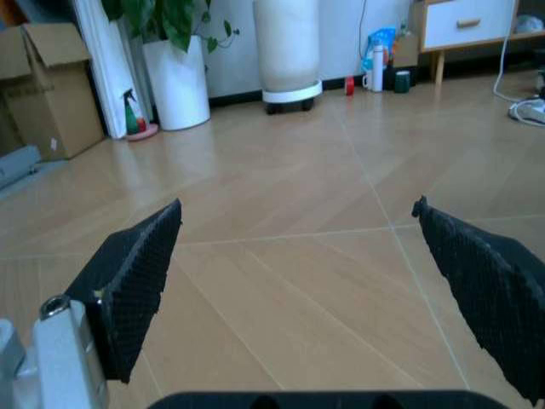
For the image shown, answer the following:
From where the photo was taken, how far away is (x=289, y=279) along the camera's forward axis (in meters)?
0.603

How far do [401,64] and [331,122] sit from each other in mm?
710

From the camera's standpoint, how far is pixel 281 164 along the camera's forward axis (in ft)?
3.653

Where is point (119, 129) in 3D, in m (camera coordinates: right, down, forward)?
(-1.024, -0.394, 1.864)

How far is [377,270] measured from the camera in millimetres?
583

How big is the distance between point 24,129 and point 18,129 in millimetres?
40

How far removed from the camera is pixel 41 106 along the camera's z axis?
1.534 meters

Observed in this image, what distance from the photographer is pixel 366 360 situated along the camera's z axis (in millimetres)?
441

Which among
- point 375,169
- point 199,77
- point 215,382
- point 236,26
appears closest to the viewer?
point 215,382

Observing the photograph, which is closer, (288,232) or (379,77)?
(288,232)

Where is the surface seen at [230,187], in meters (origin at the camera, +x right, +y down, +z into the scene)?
(-0.147, -0.053, 1.016)

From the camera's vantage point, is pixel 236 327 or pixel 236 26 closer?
pixel 236 327

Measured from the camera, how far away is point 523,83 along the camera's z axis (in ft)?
5.023

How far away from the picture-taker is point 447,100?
4.837 ft

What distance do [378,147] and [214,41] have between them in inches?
44.51

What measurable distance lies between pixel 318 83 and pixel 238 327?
1499 millimetres

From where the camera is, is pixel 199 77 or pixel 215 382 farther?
pixel 199 77

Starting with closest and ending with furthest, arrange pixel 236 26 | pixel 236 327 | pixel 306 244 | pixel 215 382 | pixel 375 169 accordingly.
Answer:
1. pixel 215 382
2. pixel 236 327
3. pixel 306 244
4. pixel 375 169
5. pixel 236 26

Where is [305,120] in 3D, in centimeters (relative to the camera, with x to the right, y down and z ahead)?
(19.8, -36.5, 157.0)

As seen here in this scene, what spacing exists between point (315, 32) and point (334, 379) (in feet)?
5.141

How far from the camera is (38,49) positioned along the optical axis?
144.5 centimetres

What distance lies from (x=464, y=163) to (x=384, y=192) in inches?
12.41

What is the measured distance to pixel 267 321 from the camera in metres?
0.523
